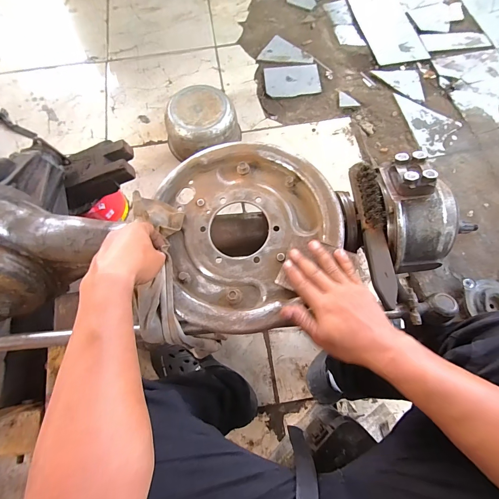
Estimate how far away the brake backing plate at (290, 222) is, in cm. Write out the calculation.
Opposite edges: (240, 141), (240, 334)
Real size parallel to the image plane ≈ 29.5 cm
Apparent size = 334 - 141 = 193 px
Focal length ≈ 290 px
Depth = focal length × real size / apparent size = 290 × 29.5 / 193 = 44.3 cm
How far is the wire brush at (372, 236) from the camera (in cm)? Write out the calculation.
Opposite edges: (360, 162), (391, 310)
Real size parallel to the image plane ≈ 22.8 cm
Apparent size = √((391 - 360)² + (310 - 162)²) = 151 px
Depth = focal length × real size / apparent size = 290 × 22.8 / 151 = 43.8 cm
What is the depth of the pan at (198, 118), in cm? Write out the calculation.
Opposite edges: (166, 132), (234, 108)
Real size parallel to the image plane ≈ 22.2 cm
Apparent size = √((234 - 166)² + (132 - 108)²) = 72 px
Depth = focal length × real size / apparent size = 290 × 22.2 / 72 = 89.4 cm
